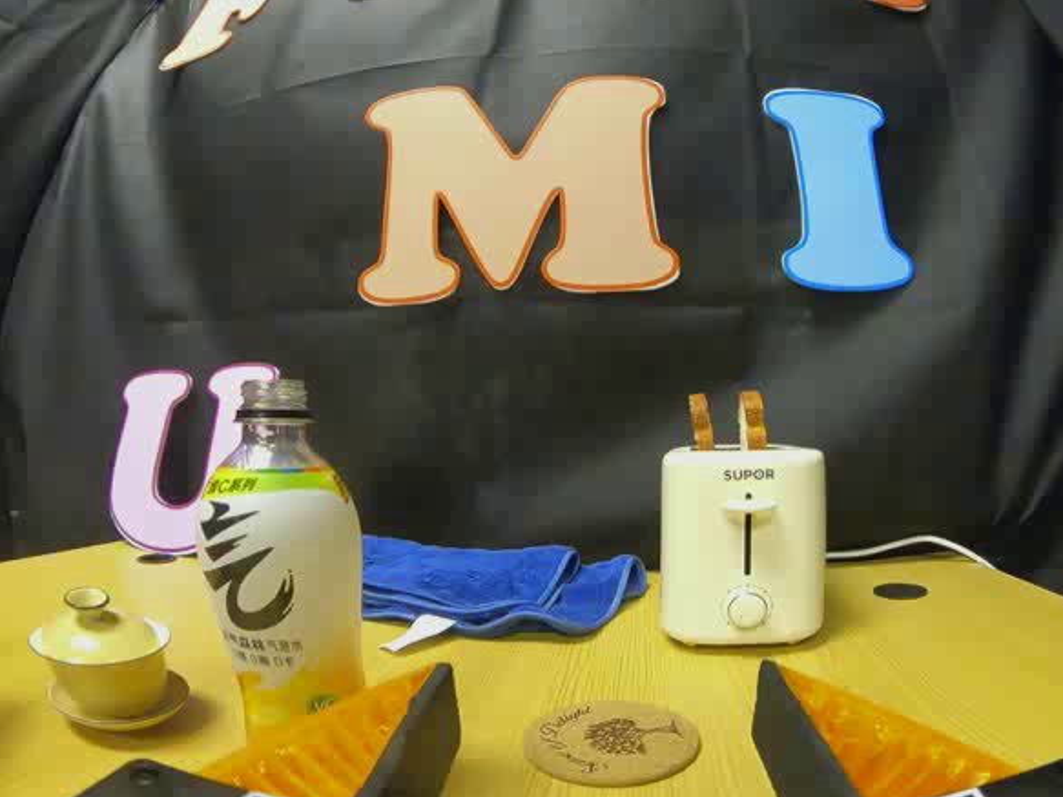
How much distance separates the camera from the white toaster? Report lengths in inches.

15.6 inches.

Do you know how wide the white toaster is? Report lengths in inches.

4.8 inches.

